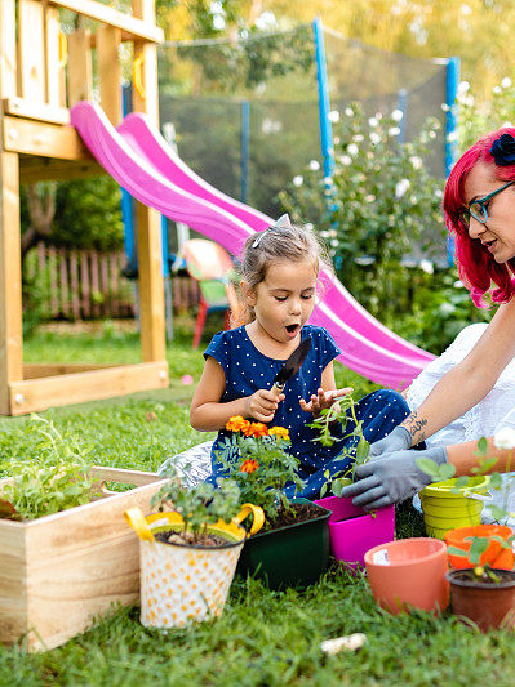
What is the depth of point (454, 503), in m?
2.258
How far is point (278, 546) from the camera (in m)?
1.944
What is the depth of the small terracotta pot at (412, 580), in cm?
176.4
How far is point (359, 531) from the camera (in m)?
2.109
